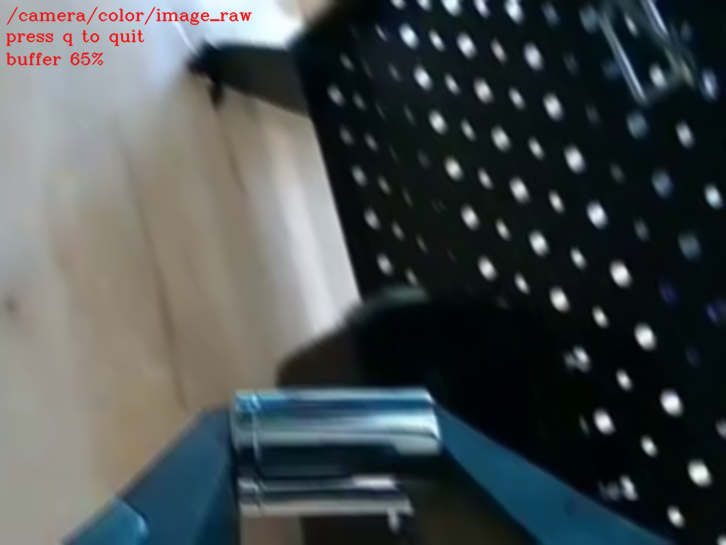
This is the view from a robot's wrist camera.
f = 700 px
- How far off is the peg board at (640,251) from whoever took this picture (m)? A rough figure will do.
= 0.26
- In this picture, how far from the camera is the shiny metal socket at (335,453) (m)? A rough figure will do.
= 0.09
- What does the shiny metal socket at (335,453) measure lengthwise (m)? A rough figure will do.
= 0.03
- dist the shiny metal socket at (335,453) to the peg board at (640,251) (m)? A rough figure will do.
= 0.22
